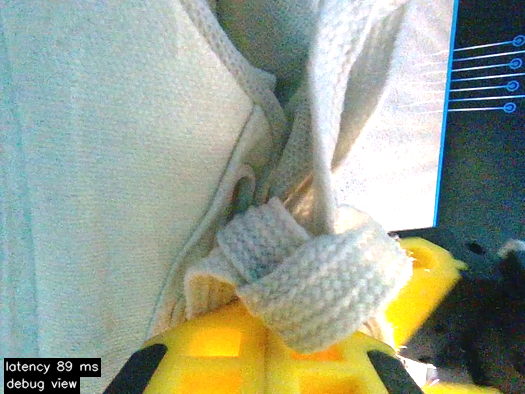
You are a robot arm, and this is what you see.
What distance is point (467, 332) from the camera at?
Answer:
129mm
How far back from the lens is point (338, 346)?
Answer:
64mm
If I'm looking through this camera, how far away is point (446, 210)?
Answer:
645mm
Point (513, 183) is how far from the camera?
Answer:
573mm
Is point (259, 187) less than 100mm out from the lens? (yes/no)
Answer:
yes
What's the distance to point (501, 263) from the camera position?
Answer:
117mm
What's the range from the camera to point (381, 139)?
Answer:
340mm
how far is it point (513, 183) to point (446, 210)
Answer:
120mm
